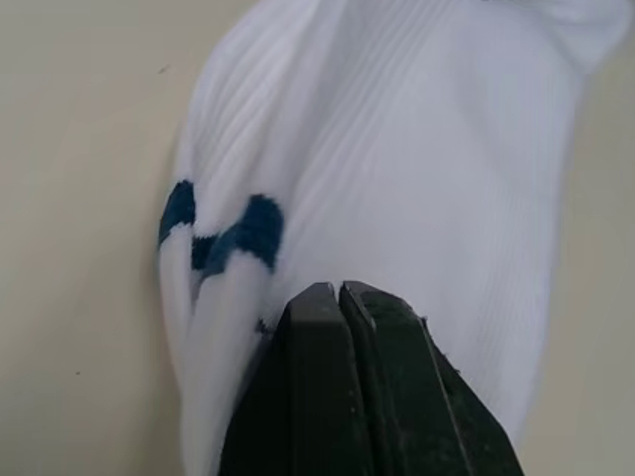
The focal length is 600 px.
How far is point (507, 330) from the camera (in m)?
0.12
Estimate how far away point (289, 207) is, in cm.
10.7
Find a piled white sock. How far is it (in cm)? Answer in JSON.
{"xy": [377, 138], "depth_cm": 12.3}
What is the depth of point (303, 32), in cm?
13.1
